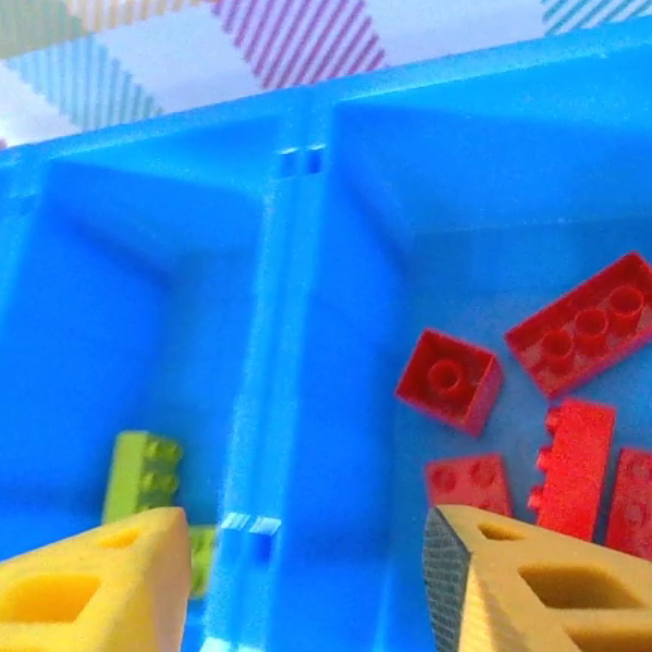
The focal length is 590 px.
**Question:** Which vertical edge of the frame is the closest one to the red legos at pixel <597, 323>, right or left?
**Answer:** right

**Question:** Suppose you tipped the photo onto its side so its top edge faced right. Which of the lime lego at pixel <144, 473> or the red legos at pixel <597, 323> would sit nearer the left edge?
**Answer:** the lime lego

**Question:** If the photo were cut along a vertical line running between the lime lego at pixel <144, 473> and the red legos at pixel <597, 323>, which piece would hold the red legos at pixel <597, 323>, the left or right one?
**Answer:** right

**Question:** In which direction, left or right, would the lime lego at pixel <144, 473> travel across the frame if it were brought toward the middle?
**Answer:** right

**Question:** Suppose the gripper picks items starting from the bottom of the frame and working up. Which of the red legos at pixel <597, 323> or the lime lego at pixel <144, 473> does it pick first?
**Answer:** the lime lego

